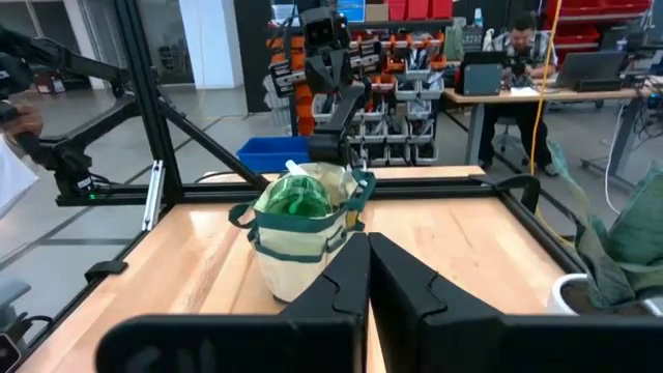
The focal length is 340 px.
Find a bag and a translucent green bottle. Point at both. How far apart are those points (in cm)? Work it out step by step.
Bag: at (297, 242), depth ≈ 40.5 cm
Translucent green bottle: at (297, 195), depth ≈ 42.6 cm
Offset in the image plane ≈ 5.7 cm
Depth offset = 42.6 - 40.5 = 2.1 cm
Straight-line distance = √(offset in the image plane² + depth offset²) = √(5.7² + 2.1²) = 6.1 cm
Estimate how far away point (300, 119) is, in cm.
276.7
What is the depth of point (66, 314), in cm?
47.2
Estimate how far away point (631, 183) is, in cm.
250.5
